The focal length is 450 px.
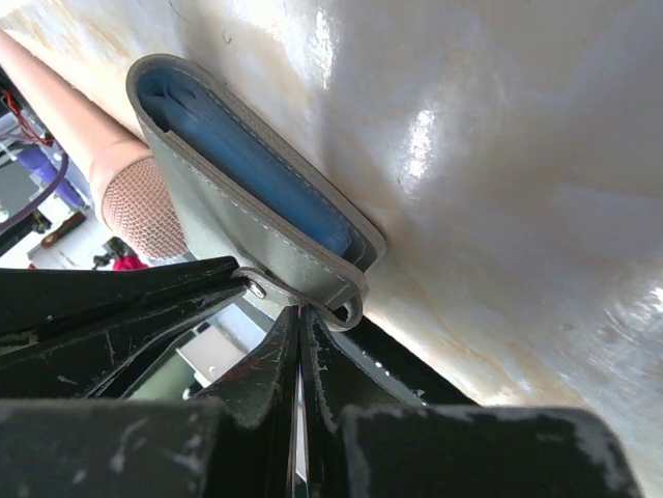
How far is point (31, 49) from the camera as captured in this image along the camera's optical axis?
0.24 meters

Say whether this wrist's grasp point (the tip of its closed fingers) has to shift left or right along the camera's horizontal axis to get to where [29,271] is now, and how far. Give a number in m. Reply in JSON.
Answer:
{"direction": "left", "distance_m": 0.058}

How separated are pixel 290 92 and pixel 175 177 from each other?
51mm

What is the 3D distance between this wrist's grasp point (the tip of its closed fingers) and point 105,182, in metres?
0.12

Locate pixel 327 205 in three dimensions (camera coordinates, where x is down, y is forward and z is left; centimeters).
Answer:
(-1.0, 10.6, 0.1)

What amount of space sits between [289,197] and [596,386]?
75 mm

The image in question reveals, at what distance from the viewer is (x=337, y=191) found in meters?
0.10

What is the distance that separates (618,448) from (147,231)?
19.0 centimetres

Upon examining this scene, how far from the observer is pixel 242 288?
0.14 meters

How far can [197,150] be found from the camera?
0.11 m

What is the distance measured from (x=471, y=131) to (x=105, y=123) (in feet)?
0.70

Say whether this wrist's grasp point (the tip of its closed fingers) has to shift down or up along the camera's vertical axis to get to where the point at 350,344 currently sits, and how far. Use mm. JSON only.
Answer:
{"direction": "down", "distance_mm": 20}

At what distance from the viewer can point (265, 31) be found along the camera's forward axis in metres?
0.08

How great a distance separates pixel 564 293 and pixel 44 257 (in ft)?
3.29

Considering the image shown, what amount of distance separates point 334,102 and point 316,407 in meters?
0.05

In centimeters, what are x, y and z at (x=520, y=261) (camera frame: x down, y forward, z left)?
(0.2, 7.6, -3.2)

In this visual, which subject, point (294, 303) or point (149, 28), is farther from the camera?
point (294, 303)

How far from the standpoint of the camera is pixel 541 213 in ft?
0.21

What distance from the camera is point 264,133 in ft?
0.35

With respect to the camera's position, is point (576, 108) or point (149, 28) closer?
point (576, 108)

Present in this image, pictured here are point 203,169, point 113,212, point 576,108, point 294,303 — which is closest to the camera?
point 576,108

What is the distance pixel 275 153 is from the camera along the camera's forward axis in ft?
0.35

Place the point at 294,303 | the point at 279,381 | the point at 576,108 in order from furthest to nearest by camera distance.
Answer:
the point at 294,303
the point at 279,381
the point at 576,108

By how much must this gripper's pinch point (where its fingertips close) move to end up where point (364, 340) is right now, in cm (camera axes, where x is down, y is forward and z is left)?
(1.7, 4.0, -2.4)

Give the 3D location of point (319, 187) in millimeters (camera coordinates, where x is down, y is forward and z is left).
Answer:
(-14, 104, 3)

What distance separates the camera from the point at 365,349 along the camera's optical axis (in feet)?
0.63

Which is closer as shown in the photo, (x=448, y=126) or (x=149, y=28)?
(x=448, y=126)
